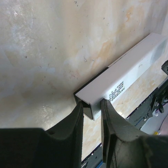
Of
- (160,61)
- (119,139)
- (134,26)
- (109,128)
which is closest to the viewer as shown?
(119,139)

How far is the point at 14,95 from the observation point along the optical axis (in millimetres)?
106

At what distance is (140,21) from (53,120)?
0.500 feet

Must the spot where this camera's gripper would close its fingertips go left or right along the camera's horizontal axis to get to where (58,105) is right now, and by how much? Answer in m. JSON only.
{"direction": "left", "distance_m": 0.033}

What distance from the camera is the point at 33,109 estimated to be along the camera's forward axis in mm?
123

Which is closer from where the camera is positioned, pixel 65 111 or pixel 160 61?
pixel 65 111

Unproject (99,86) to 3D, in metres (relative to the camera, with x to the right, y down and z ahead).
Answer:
(0.015, 0.003, 0.148)

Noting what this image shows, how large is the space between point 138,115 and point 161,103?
10.6 cm

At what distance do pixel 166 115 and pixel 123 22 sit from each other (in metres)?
0.729

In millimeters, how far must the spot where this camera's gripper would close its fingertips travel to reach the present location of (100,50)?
53

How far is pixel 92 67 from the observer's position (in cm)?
15.3

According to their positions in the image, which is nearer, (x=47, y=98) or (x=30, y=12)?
(x=30, y=12)

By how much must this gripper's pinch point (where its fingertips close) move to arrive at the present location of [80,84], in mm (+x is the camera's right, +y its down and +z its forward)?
(-13, -19, 2)

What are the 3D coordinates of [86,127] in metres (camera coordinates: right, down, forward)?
(0.003, 0.057, 0.201)

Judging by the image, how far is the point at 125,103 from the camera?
26.7 cm

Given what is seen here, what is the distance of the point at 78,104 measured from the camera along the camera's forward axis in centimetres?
13.7

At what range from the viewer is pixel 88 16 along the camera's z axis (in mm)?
120

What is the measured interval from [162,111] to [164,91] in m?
0.058

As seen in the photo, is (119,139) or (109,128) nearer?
(119,139)

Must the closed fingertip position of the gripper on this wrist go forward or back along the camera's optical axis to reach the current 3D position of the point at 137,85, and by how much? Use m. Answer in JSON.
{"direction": "forward", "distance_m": 0.121}

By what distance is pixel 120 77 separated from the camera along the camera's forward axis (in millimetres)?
155

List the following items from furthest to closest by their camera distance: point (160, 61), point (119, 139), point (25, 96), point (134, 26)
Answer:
point (160, 61) → point (134, 26) → point (25, 96) → point (119, 139)

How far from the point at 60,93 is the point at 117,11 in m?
0.093

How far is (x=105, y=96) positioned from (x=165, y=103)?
41.5cm

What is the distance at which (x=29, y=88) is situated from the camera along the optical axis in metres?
0.111

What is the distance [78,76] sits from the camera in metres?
0.143

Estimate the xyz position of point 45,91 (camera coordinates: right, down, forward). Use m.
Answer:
(-0.030, 0.006, 0.124)
